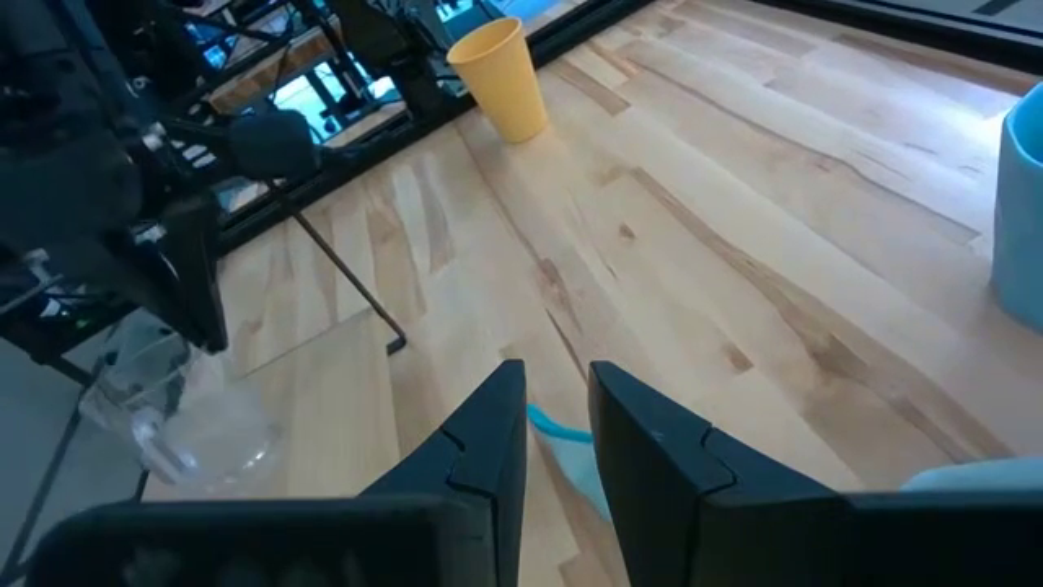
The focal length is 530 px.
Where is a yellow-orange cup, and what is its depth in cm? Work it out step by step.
Pixel: (491, 59)
Endpoints: (476, 30), (544, 126)
Size in the image = √((544 - 476)² + (126 - 30)²) = 118 px
Physical size ≈ 12.3 cm
Distance = focal length × physical size / size in the image = 530 × 12.3 / 118 = 55.2 cm
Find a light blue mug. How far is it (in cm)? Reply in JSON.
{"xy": [1019, 188], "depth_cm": 21.7}
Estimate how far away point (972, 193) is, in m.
0.315
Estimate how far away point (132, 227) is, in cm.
26.1
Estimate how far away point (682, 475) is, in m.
0.066
